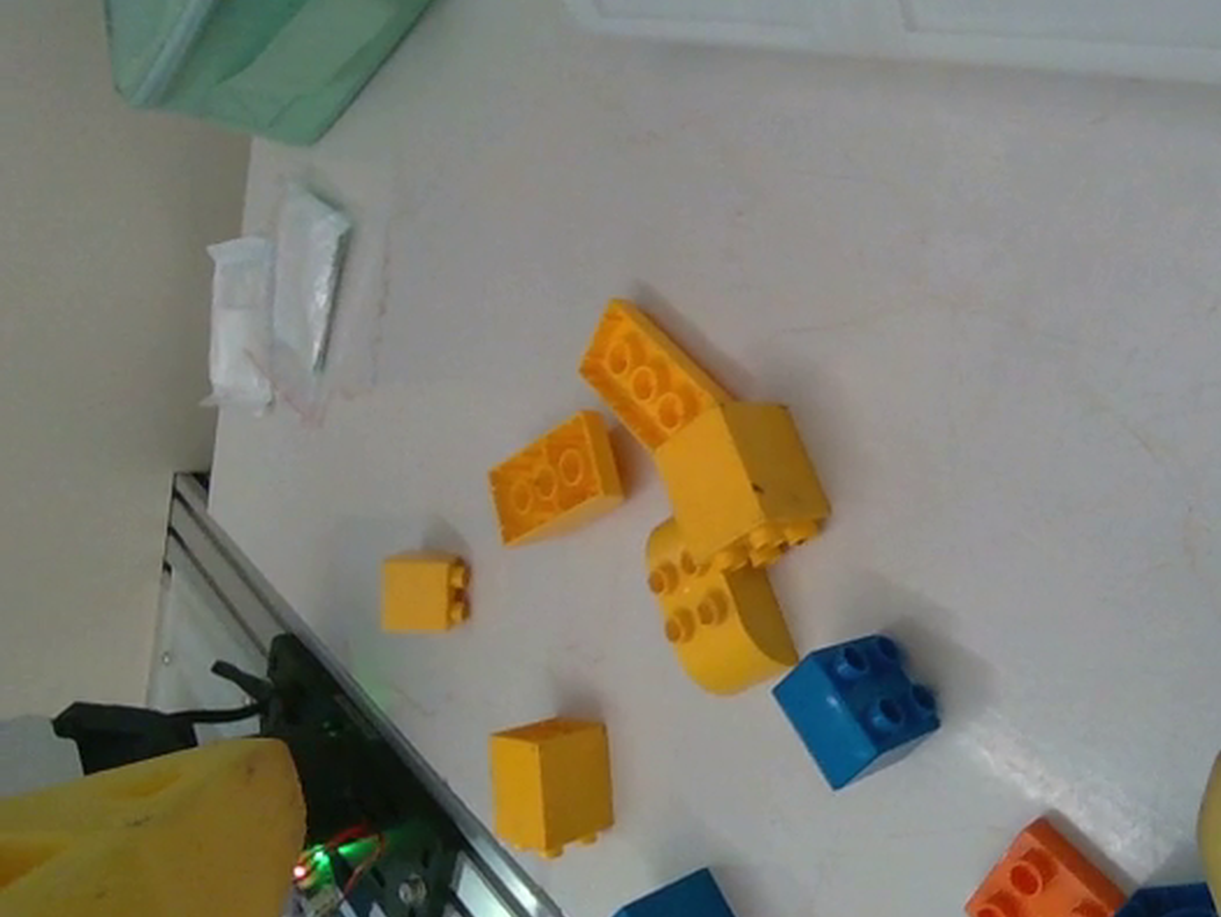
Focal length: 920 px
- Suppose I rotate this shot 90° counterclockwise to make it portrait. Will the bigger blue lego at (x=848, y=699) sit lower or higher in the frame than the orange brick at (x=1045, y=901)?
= lower
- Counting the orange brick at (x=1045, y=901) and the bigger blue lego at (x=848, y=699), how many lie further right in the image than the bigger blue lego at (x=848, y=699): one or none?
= one
